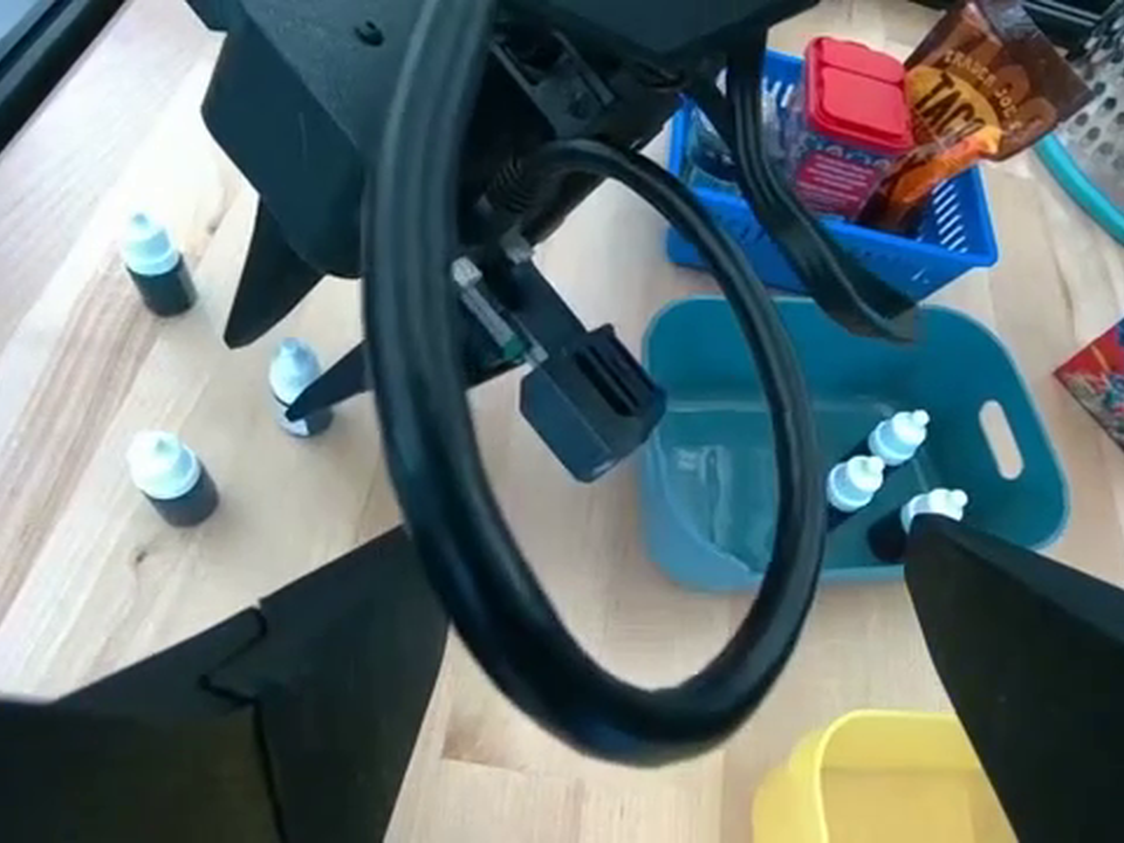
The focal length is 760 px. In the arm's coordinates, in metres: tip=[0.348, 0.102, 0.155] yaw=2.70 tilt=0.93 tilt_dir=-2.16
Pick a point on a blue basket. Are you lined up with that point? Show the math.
Blue basket: at (928, 261)
Spot straight below the gripper: (550, 738)
Gap right in the image ≈ 0.151 m
Gap up in the image ≈ 0.192 m
Image right, in the arm's axes = (cos(yaw), sin(yaw)) = (cos(2.70), sin(2.70)) = (-0.904, 0.427)
Image up, in the arm's axes = (-sin(yaw), cos(yaw)) = (-0.427, -0.904)
Move = gap right × image right + gap up × image up = 0.151 × (-0.904, 0.427) + 0.192 × (-0.427, -0.904) = (-0.218, -0.109) m
Goal = tip + move = (0.348, 0.102) + (-0.218, -0.109) = (0.130, -0.007) m
Length of the move = √((-0.218)² + (-0.109)²) = 0.244 m
Lined up (within 0.02 m)? 0.244 ≥ 0.02, so no
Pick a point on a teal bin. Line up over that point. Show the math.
Teal bin: at (947, 373)
Spot straight below the gripper: (550, 738)
Gap right in the image ≈ 0.158 m
Gap up in the image ≈ 0.145 m
Image right, in the arm's axes = (cos(yaw), sin(yaw)) = (cos(2.70), sin(2.70)) = (-0.904, 0.427)
Image up, in the arm's axes = (-sin(yaw), cos(yaw)) = (-0.427, -0.904)
Move = gap right × image right + gap up × image up = 0.158 × (-0.904, 0.427) + 0.145 × (-0.427, -0.904) = (-0.205, -0.064) m
Goal = tip + move = (0.348, 0.102) + (-0.205, -0.064) = (0.143, 0.038) m
Length of the move = √((-0.205)² + (-0.064)²) = 0.215 m
Lined up before the move (within 0.02 m)? 0.215 ≥ 0.02, so no
